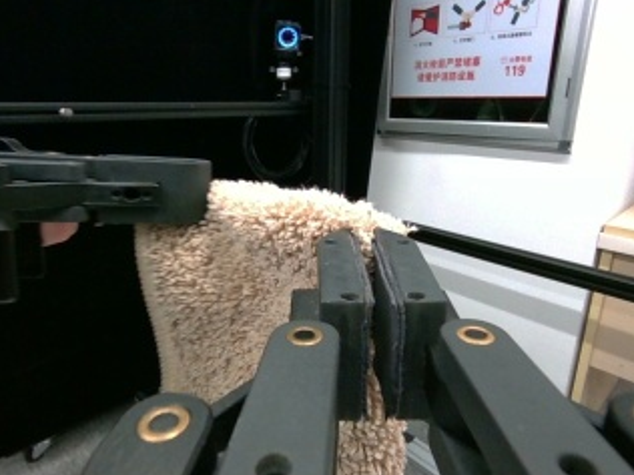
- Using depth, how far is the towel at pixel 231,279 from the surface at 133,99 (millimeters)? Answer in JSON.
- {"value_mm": 1069}
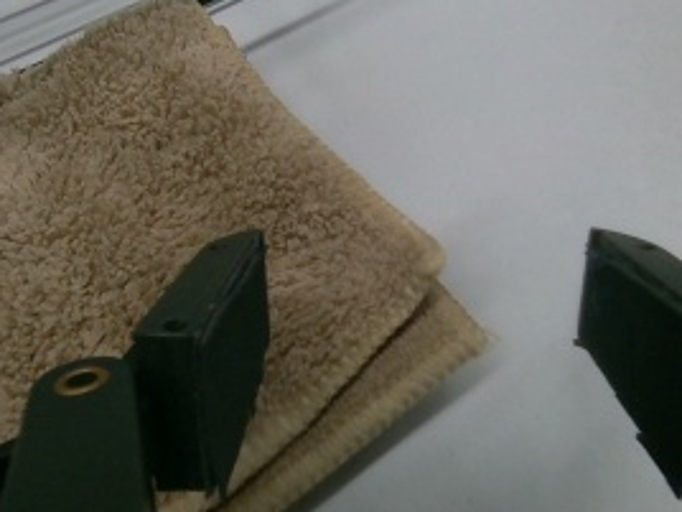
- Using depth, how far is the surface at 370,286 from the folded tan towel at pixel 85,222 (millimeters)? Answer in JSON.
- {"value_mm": 70}
